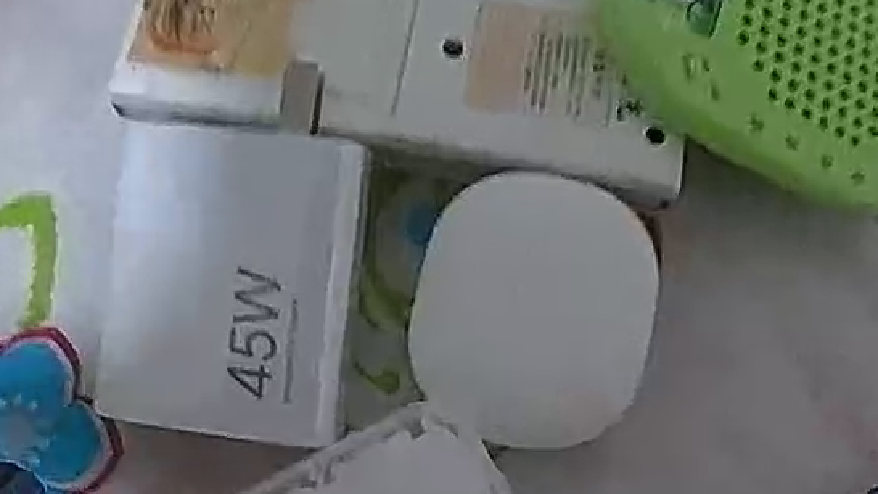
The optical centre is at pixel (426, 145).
What are the camera-frame x, y, z coordinates of the white rounded pod, in millimeters? The axes are x right, y down, z forward. -> (18, 23, 190)
position of the green panda speaker wrt camera, x right, y down, z forward, units millimeters? -> (72, -35, 206)
